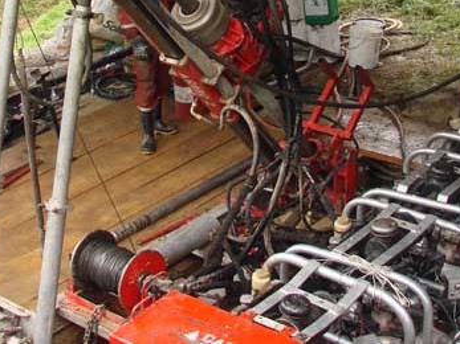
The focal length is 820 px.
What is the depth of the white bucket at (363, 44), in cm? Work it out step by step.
Opposite edges: (365, 18), (365, 69)
True span ~ 39.4 cm
Apparent span = 69 - 18 = 51 px
Depth = focal length * true span / apparent span = 820 * 39.4 / 51 = 633.5 cm
